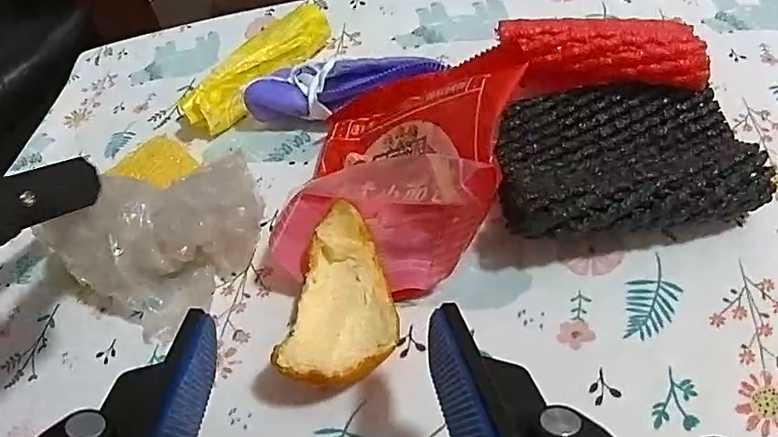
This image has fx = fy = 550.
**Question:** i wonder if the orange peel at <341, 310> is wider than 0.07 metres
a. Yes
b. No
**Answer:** b. No

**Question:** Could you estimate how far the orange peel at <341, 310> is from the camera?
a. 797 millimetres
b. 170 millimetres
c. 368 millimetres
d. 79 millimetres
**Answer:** b. 170 millimetres

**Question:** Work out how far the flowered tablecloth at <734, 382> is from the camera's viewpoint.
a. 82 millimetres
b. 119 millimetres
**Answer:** b. 119 millimetres

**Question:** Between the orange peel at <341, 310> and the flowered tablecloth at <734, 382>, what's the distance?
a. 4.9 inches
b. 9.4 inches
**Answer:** a. 4.9 inches

